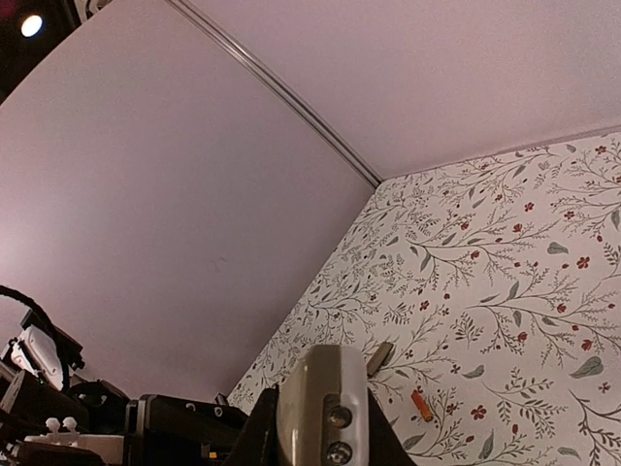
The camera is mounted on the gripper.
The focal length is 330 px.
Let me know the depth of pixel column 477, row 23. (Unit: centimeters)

38.8

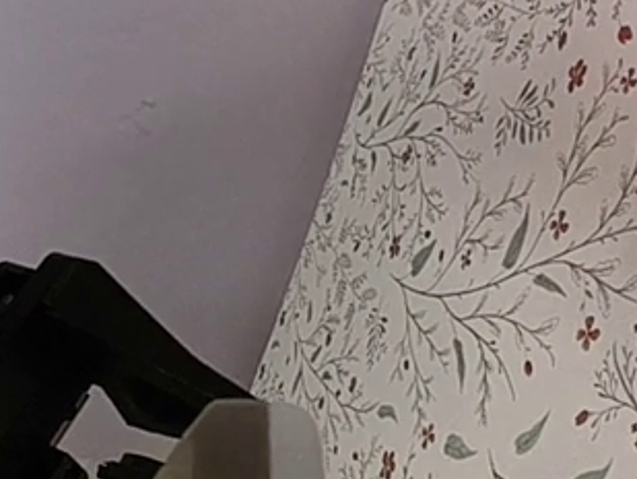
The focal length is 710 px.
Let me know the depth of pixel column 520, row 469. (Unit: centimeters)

30.1

